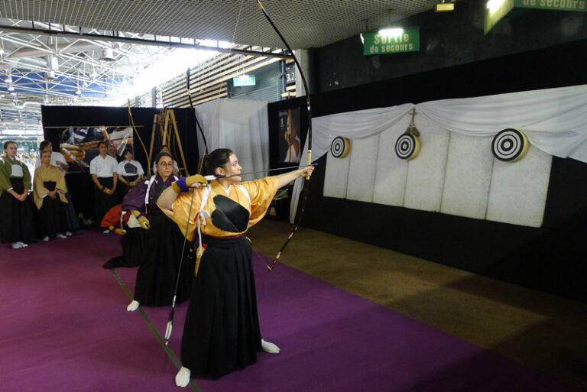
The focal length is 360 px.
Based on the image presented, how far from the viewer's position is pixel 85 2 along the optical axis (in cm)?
369

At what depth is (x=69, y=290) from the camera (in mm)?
3109

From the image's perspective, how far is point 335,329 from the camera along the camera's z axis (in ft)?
7.60

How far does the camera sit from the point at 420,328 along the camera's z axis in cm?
230

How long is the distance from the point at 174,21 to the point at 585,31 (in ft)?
13.6

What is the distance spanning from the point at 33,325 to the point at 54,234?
323 cm

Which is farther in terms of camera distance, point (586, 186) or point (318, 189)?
point (318, 189)

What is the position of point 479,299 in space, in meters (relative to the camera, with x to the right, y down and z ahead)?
(1.43, 0.79, 2.76)

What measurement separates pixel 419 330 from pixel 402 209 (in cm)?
199

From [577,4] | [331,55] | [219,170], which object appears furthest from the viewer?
[331,55]

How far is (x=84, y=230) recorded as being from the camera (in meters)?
5.77

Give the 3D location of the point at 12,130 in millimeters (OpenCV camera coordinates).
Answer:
(-22625, -5295, 29016)

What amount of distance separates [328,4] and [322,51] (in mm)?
1843

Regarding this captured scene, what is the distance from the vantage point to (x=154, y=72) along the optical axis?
37.3 feet

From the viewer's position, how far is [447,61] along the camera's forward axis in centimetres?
412

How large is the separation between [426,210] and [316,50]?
3.48 m

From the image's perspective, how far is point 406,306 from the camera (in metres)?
2.66

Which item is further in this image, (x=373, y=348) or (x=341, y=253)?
(x=341, y=253)

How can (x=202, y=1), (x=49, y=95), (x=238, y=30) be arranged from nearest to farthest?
(x=202, y=1)
(x=238, y=30)
(x=49, y=95)

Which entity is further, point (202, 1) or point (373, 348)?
point (202, 1)

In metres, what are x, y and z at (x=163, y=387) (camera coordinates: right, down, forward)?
(-0.63, 0.92, 1.74)

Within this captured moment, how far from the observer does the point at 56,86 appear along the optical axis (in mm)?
16078

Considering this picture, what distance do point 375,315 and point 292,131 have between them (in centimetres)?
398
